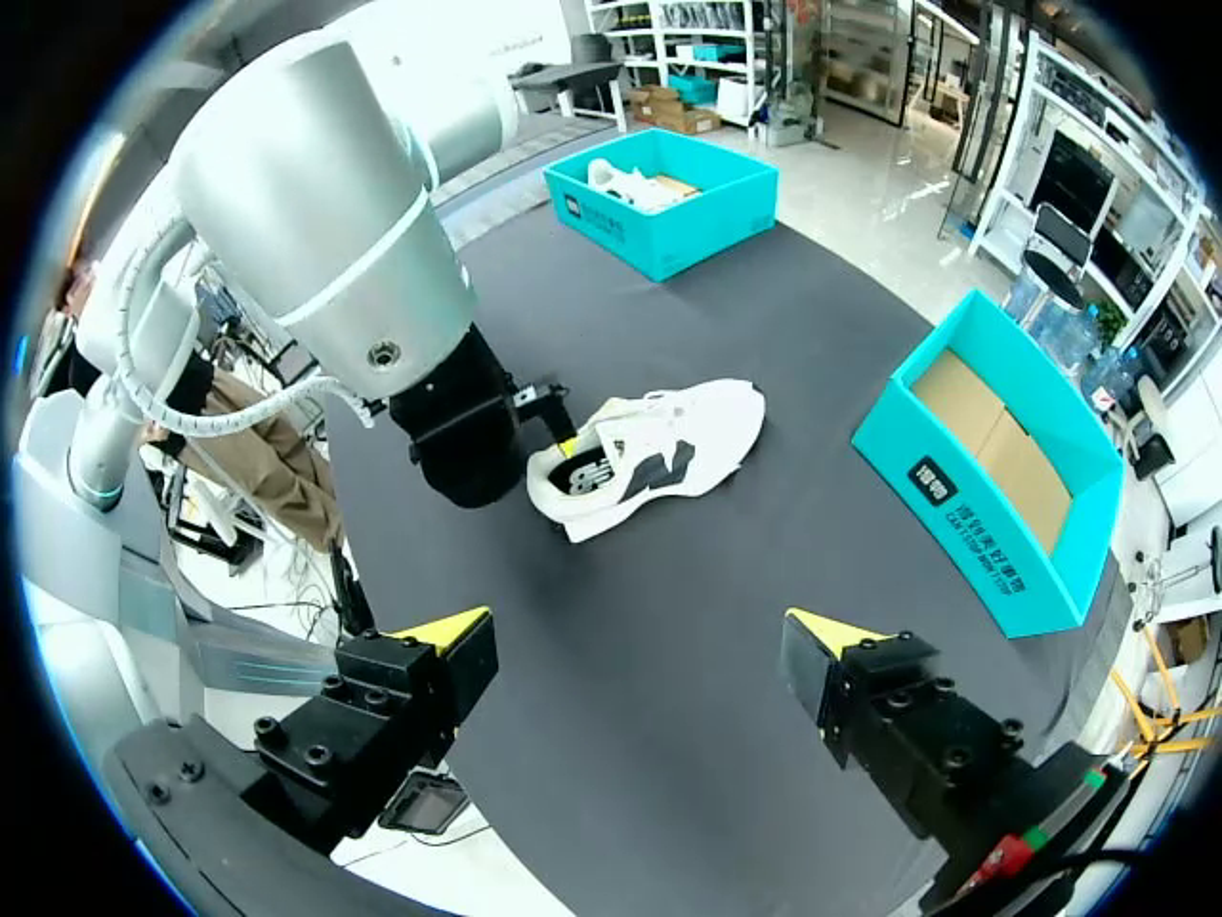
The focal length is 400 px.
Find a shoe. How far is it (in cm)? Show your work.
Pixel: (663, 444)
Opposite edges: (529, 496), (764, 405)
Span in pixels = sqrt((764 - 529)**2 + (496 - 405)**2) = 252 px
Real span ~ 28.3 cm
Depth = focal length * real span / span in pixels = 400 * 28.3 / 252 = 44.9 cm
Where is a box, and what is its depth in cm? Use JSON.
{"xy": [669, 239], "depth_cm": 55.7}
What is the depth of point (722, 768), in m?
0.34
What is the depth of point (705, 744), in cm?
35.1
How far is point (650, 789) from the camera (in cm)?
33.5
